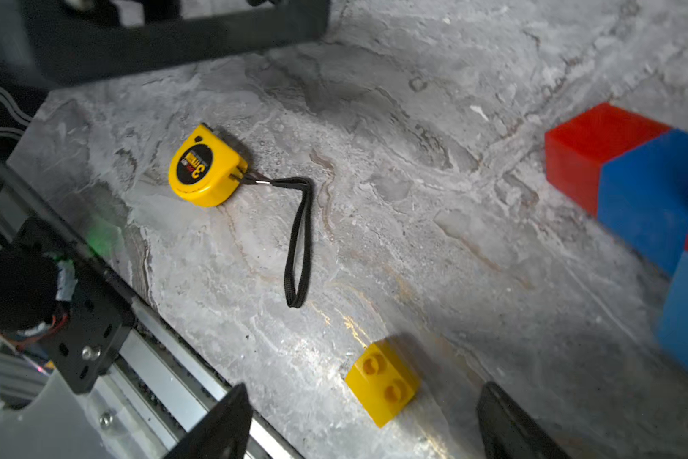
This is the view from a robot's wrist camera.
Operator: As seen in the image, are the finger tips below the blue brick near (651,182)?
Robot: Yes.
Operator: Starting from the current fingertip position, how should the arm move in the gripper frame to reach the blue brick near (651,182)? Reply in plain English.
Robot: The arm brings its fingertips to the blue brick near (651,182) by translating the gripper 10.9 cm right, 5.7 cm up and 4.6 cm forward.
